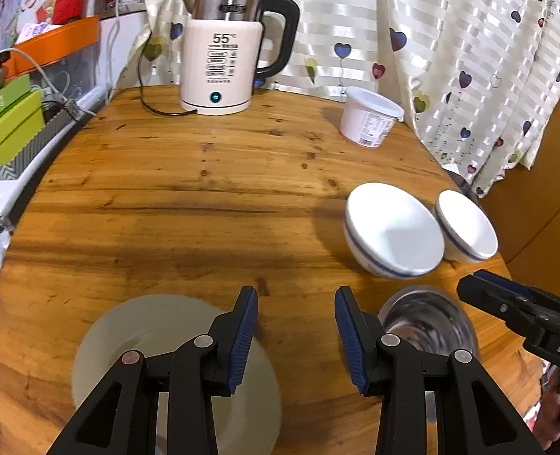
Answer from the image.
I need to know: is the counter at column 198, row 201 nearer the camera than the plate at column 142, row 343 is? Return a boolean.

false

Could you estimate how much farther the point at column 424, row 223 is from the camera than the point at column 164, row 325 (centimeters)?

9 cm

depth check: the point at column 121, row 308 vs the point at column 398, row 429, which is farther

the point at column 121, row 308

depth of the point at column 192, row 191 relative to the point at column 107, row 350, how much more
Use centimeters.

15 cm

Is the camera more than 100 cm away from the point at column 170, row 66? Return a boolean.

false

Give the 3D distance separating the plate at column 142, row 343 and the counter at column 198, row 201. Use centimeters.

17 cm

